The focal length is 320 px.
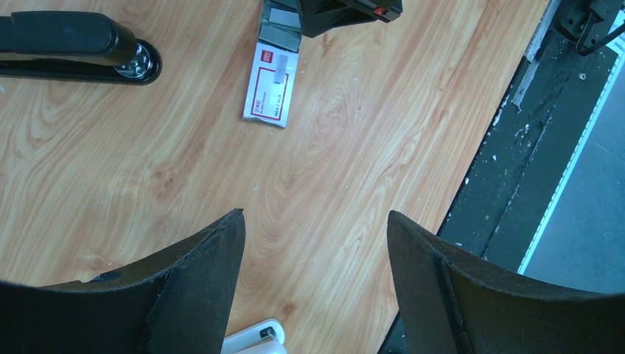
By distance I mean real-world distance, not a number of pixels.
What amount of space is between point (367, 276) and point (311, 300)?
6.3 centimetres

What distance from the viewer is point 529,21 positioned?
0.357 m

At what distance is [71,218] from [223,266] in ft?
0.748

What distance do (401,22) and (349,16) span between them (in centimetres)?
10.6

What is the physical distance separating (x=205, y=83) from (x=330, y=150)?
0.129 metres

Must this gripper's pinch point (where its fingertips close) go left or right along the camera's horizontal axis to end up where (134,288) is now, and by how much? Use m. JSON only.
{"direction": "left", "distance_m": 0.034}

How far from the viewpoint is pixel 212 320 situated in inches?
4.05

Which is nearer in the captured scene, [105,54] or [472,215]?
[105,54]

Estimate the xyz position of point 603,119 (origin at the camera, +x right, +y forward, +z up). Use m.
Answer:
(0.354, 0.392, 0.076)

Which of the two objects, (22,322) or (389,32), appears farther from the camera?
(389,32)

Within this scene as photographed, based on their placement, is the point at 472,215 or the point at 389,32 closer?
the point at 389,32

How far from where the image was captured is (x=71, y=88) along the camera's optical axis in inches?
10.08

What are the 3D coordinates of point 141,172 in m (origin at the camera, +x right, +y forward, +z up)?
(-0.153, 0.274, 0.007)

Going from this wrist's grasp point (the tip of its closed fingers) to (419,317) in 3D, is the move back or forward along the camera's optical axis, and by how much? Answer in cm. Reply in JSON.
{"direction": "back", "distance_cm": 4.7}

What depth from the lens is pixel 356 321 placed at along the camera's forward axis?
33.6 cm

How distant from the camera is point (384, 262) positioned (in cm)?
33.8

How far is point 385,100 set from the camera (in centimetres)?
32.4

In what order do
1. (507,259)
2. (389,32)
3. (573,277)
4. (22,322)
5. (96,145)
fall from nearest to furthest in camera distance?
(22,322) → (96,145) → (389,32) → (507,259) → (573,277)

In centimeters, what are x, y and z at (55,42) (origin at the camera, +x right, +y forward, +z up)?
(-16.4, 19.7, 8.6)

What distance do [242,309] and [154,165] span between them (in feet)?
0.512

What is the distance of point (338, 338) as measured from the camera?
0.332 metres

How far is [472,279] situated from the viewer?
0.073m

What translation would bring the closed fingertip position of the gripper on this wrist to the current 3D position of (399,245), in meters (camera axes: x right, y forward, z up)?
(0.034, -0.022, -0.009)

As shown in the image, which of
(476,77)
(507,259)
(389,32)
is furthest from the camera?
(507,259)

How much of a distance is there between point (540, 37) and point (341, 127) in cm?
26.2

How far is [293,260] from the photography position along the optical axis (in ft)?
1.029

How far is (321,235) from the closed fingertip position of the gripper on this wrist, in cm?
17.4
